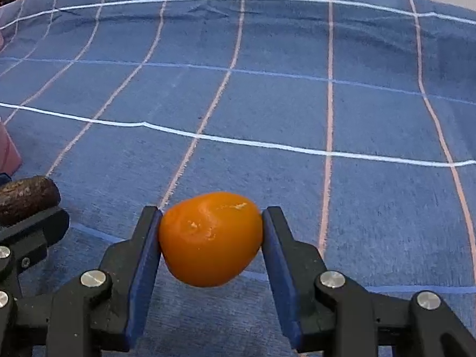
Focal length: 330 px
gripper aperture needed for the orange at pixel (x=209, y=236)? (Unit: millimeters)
Around 35 mm.

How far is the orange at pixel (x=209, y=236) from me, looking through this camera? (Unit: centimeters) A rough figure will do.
Around 10 cm.

